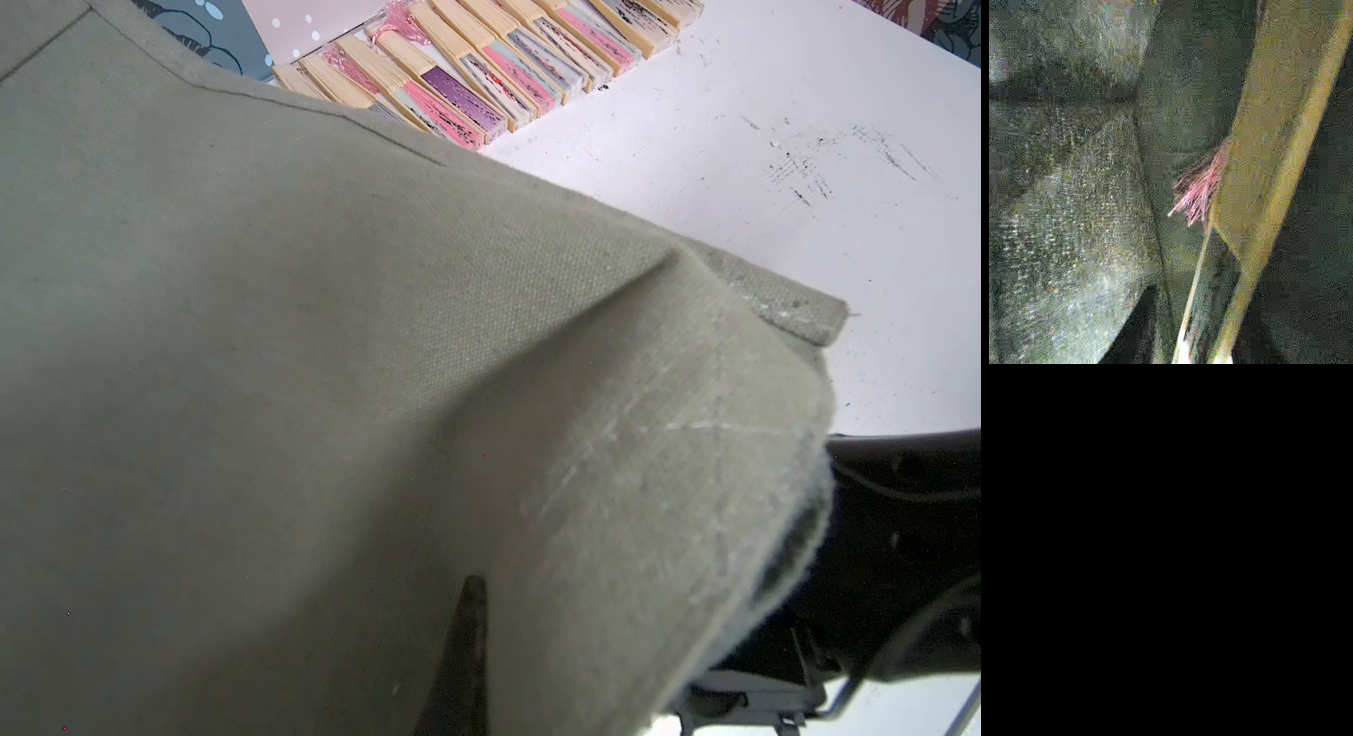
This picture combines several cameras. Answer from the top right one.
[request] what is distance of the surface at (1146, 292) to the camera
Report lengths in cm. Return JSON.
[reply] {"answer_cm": 9}
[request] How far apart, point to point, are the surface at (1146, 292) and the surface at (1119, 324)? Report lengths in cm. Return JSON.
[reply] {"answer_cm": 6}
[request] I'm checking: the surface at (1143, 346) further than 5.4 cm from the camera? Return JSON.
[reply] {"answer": true}
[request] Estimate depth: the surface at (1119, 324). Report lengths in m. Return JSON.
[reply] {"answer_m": 0.13}
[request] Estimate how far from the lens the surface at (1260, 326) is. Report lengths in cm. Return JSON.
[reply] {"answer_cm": 7}
